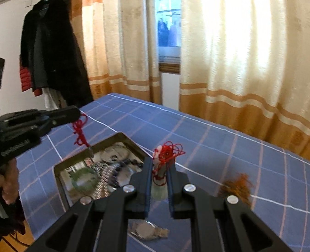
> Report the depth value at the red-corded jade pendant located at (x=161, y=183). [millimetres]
117
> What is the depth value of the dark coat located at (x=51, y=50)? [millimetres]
688
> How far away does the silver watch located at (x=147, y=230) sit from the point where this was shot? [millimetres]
184
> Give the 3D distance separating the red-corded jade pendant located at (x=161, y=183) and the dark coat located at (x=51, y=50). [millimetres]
1110
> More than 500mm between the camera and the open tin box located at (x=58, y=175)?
nope
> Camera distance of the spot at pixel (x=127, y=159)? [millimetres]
295
